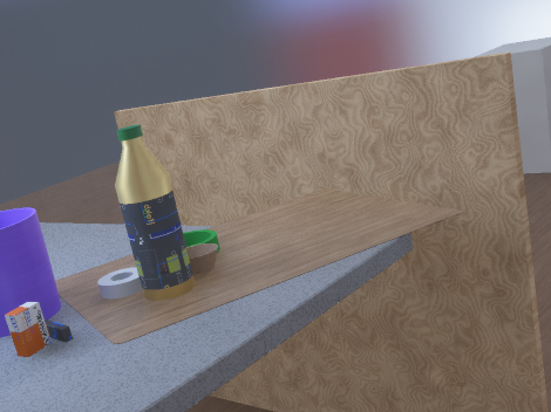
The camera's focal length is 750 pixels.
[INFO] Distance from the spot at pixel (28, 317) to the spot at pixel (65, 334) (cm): 4.7
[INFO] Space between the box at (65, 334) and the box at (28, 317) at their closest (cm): 0.8
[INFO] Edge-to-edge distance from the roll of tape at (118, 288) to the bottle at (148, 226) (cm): 1.2
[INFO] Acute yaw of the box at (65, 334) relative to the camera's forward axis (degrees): 43
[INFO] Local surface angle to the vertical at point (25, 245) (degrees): 1
